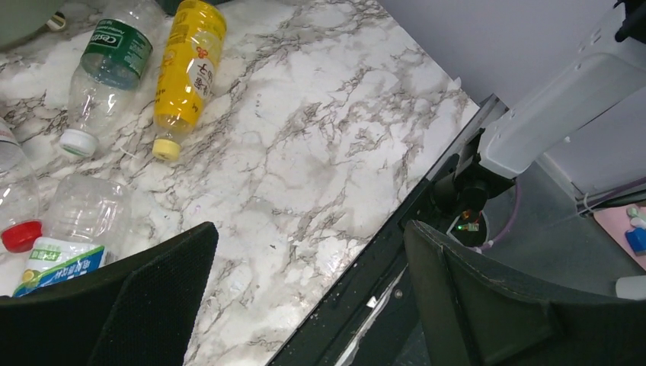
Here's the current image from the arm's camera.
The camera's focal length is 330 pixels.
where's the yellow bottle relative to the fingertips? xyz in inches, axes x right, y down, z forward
[-6.2, -8.7, 10.8]
